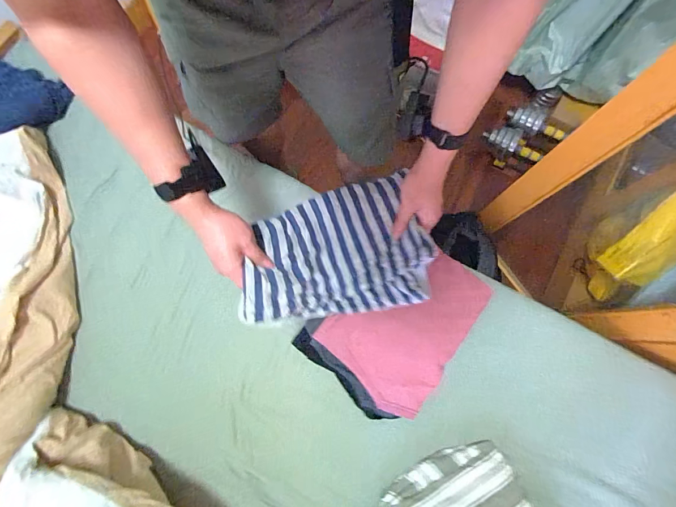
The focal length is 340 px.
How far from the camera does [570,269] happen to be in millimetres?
1191

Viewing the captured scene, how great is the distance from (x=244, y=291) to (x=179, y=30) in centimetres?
47.5

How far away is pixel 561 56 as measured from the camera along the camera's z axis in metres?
1.185

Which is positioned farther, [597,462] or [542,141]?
[542,141]

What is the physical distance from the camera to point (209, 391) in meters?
0.763

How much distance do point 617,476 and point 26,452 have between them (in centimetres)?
114.0

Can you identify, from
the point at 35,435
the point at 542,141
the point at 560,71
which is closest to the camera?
the point at 35,435

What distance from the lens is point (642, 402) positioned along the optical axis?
0.714 metres

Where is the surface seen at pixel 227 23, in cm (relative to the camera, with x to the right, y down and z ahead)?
(-17.1, -35.6, 53.2)

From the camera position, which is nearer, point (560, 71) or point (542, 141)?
point (560, 71)

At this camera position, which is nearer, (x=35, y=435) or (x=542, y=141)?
(x=35, y=435)

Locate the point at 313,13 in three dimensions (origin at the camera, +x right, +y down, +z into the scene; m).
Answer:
(-0.035, -0.347, 0.496)

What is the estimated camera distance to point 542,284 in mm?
1323

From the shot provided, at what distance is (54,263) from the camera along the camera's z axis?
78.3cm

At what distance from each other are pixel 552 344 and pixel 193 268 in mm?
844

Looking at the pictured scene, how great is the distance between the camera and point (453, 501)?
660mm

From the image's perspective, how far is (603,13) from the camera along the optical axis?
105.1 cm

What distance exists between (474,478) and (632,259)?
0.606 meters

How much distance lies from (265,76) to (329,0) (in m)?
0.221

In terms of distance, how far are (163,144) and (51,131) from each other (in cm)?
68.7

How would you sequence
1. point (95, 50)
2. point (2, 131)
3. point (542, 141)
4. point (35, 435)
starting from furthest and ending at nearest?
point (542, 141) → point (2, 131) → point (35, 435) → point (95, 50)

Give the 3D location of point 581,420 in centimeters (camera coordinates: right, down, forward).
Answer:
(51.2, 35.1, 72.4)

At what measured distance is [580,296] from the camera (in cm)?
113.2
